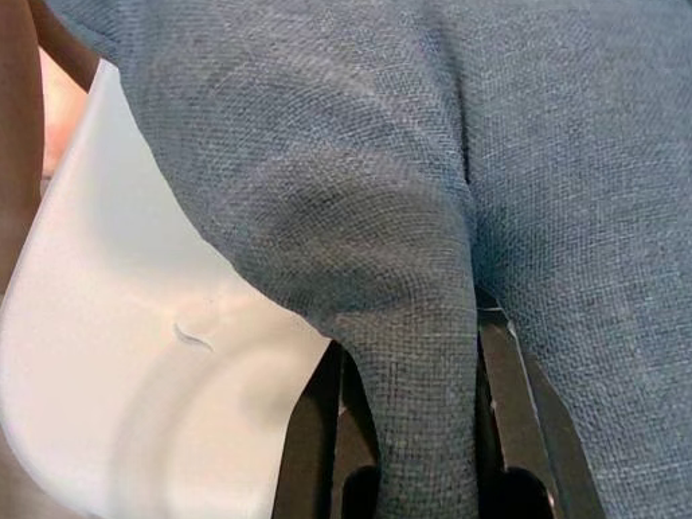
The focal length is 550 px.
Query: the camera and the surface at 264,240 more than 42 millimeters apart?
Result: yes
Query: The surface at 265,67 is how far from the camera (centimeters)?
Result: Approximately 10.1 centimeters.
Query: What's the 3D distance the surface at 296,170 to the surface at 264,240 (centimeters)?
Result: Close to 1.3 centimeters.
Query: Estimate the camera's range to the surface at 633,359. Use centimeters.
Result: Close to 9.2 centimeters.
